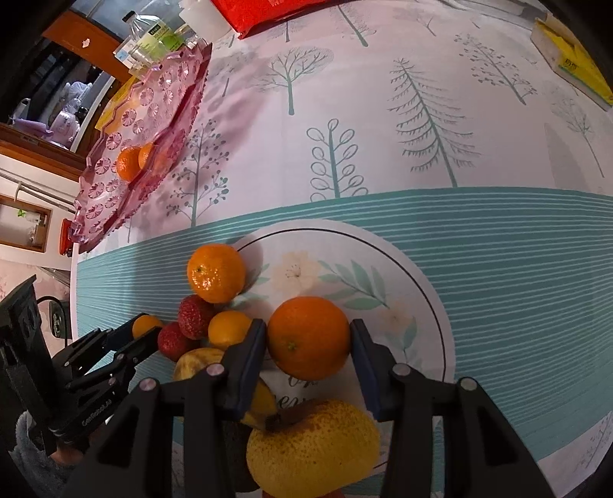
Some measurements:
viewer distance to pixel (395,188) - 13.8 cm.
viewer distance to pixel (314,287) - 14.8 cm.
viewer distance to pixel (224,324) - 13.6 cm.
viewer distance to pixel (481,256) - 11.5 cm.
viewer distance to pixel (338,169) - 15.2 cm.
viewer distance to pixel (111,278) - 23.9 cm.
